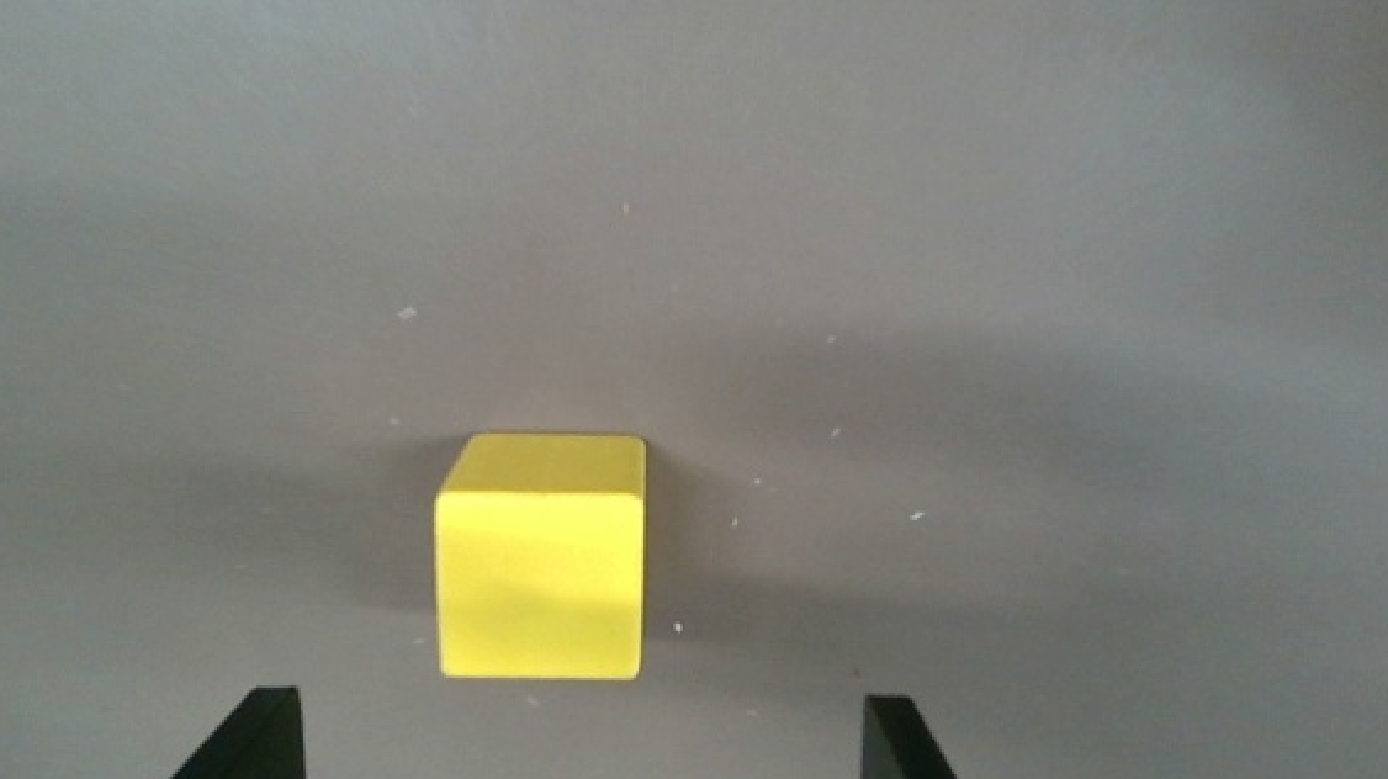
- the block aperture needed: 5 cm
